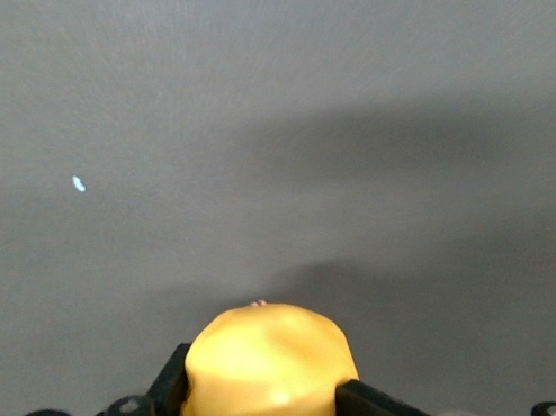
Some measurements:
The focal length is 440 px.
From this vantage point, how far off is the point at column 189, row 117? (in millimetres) 181
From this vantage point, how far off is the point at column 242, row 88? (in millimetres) 177
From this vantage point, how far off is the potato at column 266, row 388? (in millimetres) 121
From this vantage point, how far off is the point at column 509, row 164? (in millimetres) 179
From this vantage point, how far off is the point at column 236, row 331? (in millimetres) 137
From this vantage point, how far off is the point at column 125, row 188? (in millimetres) 192
